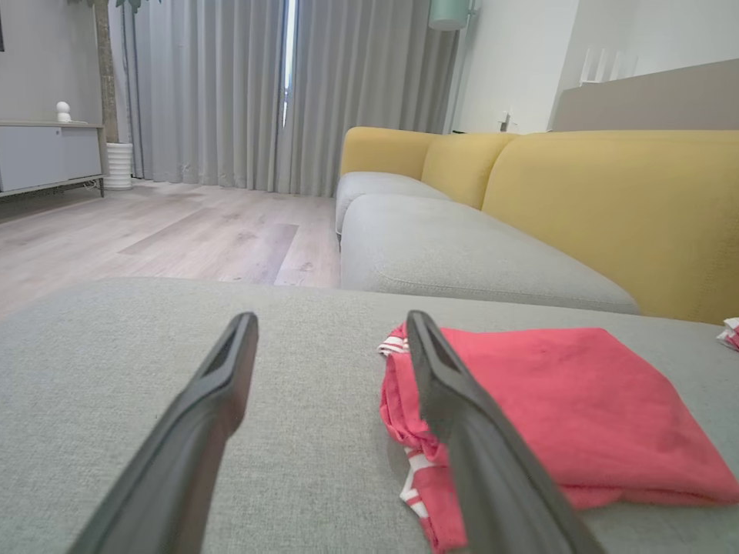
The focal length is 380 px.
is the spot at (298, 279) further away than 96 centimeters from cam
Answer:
Yes.
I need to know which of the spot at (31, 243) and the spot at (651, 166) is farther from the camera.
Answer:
The spot at (31, 243) sits farther back.
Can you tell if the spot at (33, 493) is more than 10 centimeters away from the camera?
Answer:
Yes.
